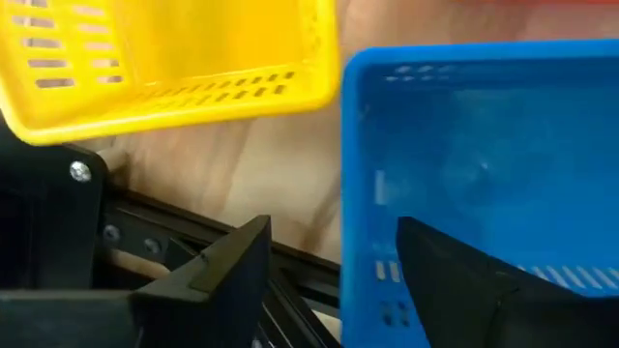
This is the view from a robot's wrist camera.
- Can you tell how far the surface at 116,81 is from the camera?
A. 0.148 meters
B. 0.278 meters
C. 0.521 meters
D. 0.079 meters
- A
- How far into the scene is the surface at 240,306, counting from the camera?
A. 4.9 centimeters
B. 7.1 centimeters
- B
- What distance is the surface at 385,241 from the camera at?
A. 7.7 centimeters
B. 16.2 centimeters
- B
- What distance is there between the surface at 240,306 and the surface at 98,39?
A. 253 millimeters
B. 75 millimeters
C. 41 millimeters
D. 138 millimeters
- D
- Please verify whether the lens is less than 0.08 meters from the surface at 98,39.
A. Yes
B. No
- B
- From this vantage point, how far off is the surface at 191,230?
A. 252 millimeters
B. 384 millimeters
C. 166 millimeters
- C
